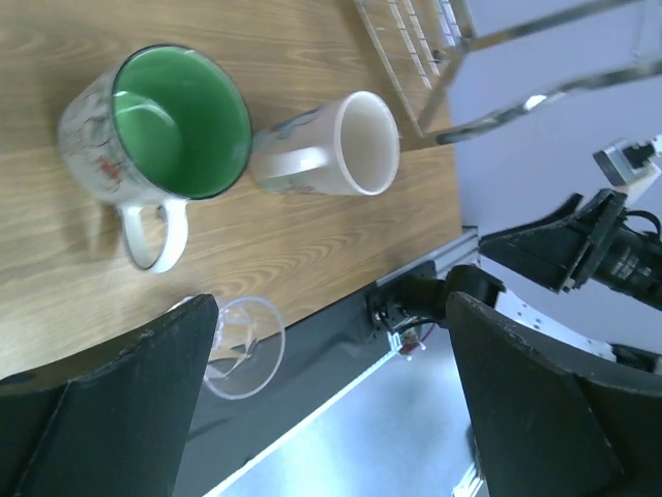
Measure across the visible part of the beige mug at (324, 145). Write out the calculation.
Physical size ≈ 7.7 cm
Endpoints: (324, 106), (324, 194)
Apparent size = 194 − 106 = 88 px
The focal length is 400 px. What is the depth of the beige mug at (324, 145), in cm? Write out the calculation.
Distance = focal length × physical size ÷ apparent size = 400 × 7.7 ÷ 88 = 35.0 cm
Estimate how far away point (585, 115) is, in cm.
68.2
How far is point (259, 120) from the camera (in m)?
0.442
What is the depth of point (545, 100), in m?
0.481
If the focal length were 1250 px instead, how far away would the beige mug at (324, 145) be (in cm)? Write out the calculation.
Distance = focal length × physical size ÷ apparent size = 1250 × 7.7 ÷ 88 = 109.4 cm
